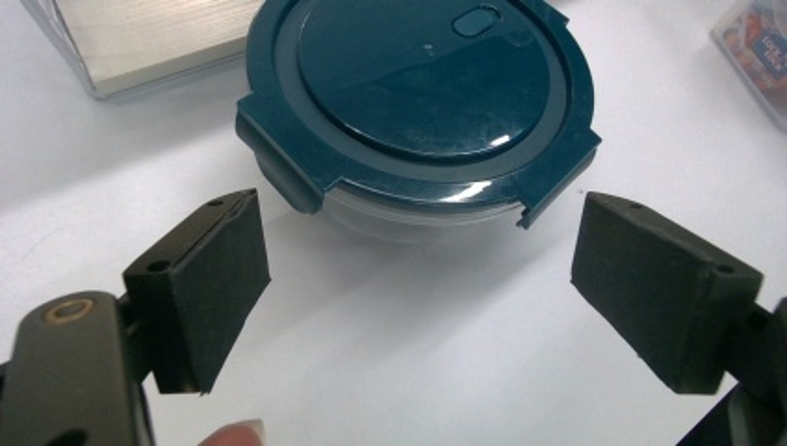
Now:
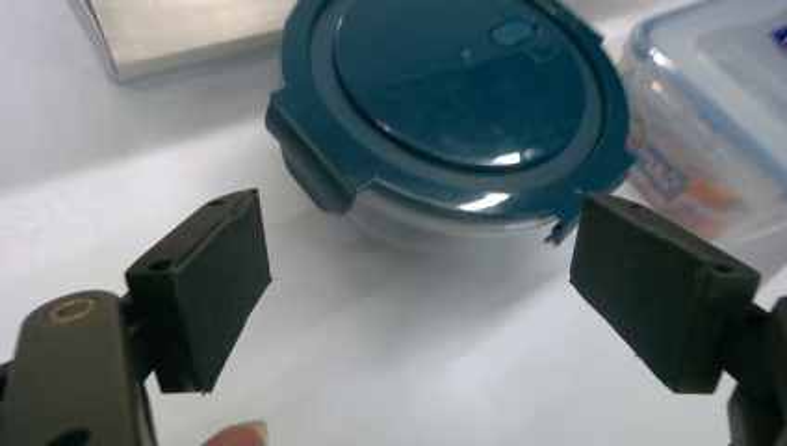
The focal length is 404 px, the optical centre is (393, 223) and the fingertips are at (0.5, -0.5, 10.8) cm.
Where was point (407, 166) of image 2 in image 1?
[373, 163]
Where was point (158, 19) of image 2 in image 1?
[132, 33]
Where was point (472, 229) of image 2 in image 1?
[443, 219]
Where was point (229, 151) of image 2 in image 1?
[211, 157]
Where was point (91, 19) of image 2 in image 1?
[66, 38]
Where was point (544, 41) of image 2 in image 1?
[507, 28]
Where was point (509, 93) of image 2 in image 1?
[473, 83]
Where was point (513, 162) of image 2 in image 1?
[478, 151]
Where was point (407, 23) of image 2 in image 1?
[369, 21]
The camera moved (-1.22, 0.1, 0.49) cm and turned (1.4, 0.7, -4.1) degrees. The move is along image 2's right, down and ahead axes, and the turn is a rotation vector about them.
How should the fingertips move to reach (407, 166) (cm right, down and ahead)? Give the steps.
Same point in image 1: (373, 163)
Lens distortion: small
Without the rotation = (373, 163) rotated by (-1.4, -0.7, 4.1) degrees = (372, 172)
Parallax in x = 372 − 407 = -35 px
Pixels from centre = 372 − 393 = -21 px
Depth = (focal length × move right − pixels from centre × move ahead) / parallax = (404 × (-1.22) − (-21) × 0.49) / (-35) = (-492.88 − (-10.29)) / (-35) = -482.59 / (-35) = 13.8 cm
Right of the camera = (x − centre x) × depth / focal length = (407 − 393) × 13.8 / 404 = 0.5 cm
Down from the camera = (y − centre y) × depth / focal length = (166 − 223) × 13.8 / 404 = -1.9 cm
From the fingertips = (right, down, depth) − fingertips = (0.5, -1.9, 13.8) − (0.5, -0.5, 10.8) = (0.0, -1.4, 3.0) cm
Between the fingers? no
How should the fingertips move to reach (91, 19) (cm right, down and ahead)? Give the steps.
Same point in image 1: (66, 38)
Lens distortion: small
Without the rotation = (66, 38) rotated by (-1.4, -0.7, 4.1) degrees = (75, 25)
Parallax in x = 75 − 91 = -16 px
Pixels from centre = 75 − 393 = -318 px
Depth = (focal length × move right − pixels from centre × move ahead) / parallax = (404 × (-1.22) − (-318) × 0.49) / (-16) = (-492.88 − (-155.82)) / (-16) = -337.06 / (-16) = 21.1 cm
Right of the camera ≈ -15.9 cm
Down from the camera ≈ -10.8 cm
From the fingertips = (right, down, depth) − fingertips = (-15.9, -10.8, 21.1) − (0.5, -0.5, 10.8) = (-16.4, -10.3, 10.3) cm
Between the fingers? no
